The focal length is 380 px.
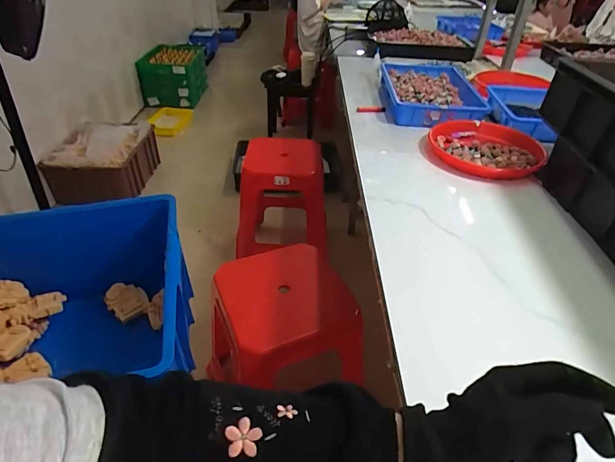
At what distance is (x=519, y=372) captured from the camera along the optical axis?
0.867ft

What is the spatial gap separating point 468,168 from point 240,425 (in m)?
0.752

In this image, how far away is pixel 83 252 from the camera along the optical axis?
802mm

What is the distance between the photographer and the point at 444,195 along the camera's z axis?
76.7 centimetres

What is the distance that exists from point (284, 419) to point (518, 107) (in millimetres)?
1194

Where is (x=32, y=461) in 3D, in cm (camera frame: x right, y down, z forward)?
(-14.6, 12.2, 20.3)

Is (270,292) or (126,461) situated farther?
(270,292)

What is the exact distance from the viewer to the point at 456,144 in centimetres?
92.2

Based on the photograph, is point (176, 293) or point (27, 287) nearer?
point (176, 293)

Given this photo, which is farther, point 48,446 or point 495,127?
point 495,127

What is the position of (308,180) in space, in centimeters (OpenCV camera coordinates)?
(0.3, -19.0, 142.8)

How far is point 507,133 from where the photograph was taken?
95.3cm

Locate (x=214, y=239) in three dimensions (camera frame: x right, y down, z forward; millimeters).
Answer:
(-469, 40, 1923)

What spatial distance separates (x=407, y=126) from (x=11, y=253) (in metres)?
0.952

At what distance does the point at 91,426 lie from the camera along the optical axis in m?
0.229

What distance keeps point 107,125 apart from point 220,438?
95.55 inches

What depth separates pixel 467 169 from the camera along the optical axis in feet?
2.761

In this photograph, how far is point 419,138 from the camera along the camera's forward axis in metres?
0.982

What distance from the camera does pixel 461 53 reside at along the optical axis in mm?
1614

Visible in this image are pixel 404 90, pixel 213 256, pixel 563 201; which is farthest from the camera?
pixel 213 256

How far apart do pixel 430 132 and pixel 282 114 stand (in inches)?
80.83

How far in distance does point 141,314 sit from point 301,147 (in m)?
0.961

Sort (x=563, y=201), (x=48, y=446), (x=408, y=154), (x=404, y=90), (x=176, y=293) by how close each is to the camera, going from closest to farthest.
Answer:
(x=48, y=446)
(x=176, y=293)
(x=563, y=201)
(x=408, y=154)
(x=404, y=90)
